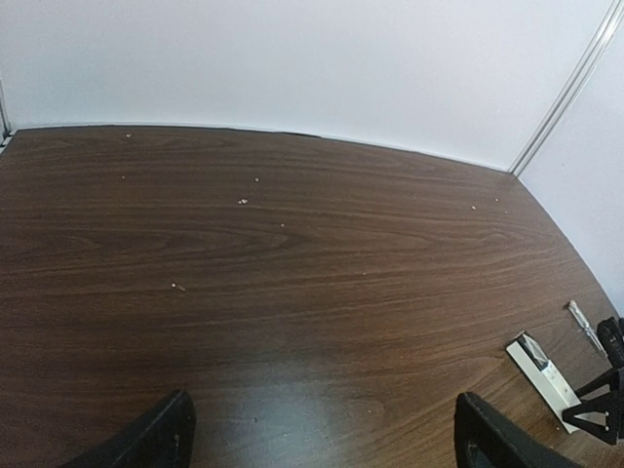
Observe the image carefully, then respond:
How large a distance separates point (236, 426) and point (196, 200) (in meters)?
0.248

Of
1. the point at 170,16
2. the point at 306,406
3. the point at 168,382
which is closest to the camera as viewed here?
the point at 168,382

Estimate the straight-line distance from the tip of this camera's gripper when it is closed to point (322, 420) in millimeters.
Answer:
170

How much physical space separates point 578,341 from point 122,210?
67.1cm

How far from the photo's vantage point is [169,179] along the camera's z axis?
36.5cm

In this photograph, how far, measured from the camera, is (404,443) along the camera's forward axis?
0.241 metres

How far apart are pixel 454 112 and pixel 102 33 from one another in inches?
26.06

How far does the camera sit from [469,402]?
0.270 ft

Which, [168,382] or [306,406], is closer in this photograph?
[168,382]

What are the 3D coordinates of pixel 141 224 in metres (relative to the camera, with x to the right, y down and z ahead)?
(-0.187, -0.020, 0.310)

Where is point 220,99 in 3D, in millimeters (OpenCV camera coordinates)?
(-159, -230, 475)

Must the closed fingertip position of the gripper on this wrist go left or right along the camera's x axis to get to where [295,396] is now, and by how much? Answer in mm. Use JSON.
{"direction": "left", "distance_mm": 21}

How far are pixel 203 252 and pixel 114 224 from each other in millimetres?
104

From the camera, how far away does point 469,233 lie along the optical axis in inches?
19.38

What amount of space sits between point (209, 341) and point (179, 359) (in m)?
0.030

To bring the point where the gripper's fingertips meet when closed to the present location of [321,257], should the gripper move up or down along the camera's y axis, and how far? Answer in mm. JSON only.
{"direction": "up", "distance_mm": 38}

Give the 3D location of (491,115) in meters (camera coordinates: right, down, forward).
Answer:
(0.398, -0.298, 0.653)

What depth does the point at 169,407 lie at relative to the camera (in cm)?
7.9

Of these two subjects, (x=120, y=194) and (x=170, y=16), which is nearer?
(x=120, y=194)

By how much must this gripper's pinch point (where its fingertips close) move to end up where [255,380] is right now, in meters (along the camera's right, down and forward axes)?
(-0.053, 0.057, 0.152)

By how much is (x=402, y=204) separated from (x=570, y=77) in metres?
0.666

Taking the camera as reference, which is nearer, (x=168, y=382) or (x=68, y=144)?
(x=168, y=382)

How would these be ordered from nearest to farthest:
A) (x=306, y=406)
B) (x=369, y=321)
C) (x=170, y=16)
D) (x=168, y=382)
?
(x=168, y=382)
(x=306, y=406)
(x=369, y=321)
(x=170, y=16)

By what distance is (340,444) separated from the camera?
22.8 cm

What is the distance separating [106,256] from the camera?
0.889 ft

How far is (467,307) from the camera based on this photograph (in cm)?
37.7

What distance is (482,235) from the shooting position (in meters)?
0.503
